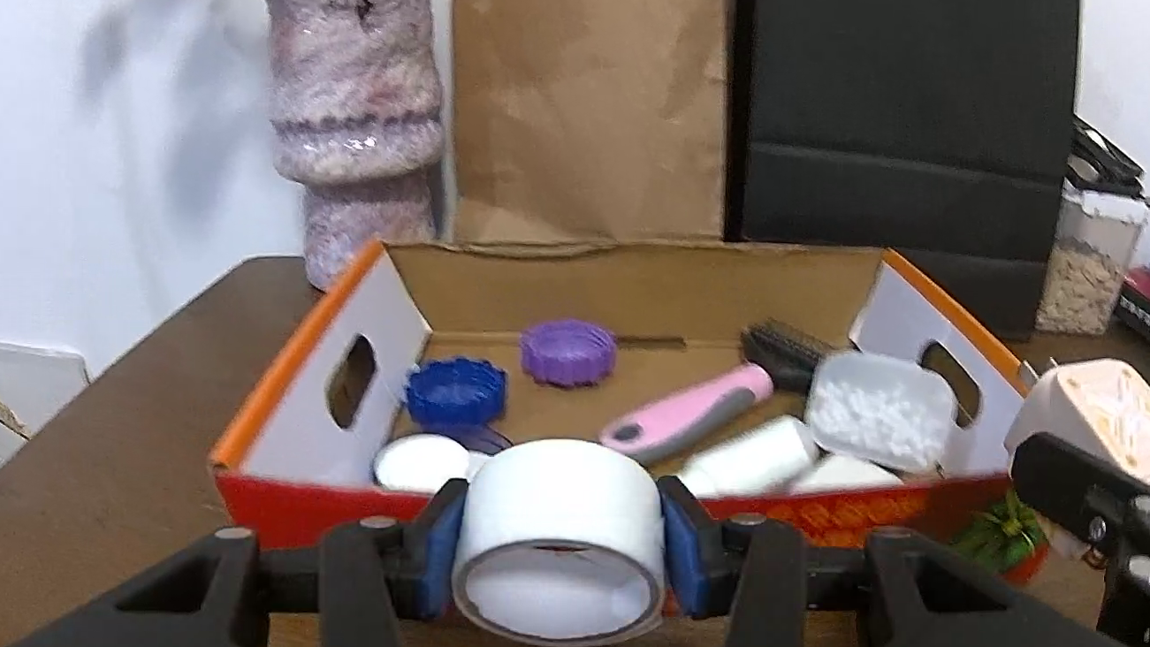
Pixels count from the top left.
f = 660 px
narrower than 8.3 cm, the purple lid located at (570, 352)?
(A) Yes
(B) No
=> A
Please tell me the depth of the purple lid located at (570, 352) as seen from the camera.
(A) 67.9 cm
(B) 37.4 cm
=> B
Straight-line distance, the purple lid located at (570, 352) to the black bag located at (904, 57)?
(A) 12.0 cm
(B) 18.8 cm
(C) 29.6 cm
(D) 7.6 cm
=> C
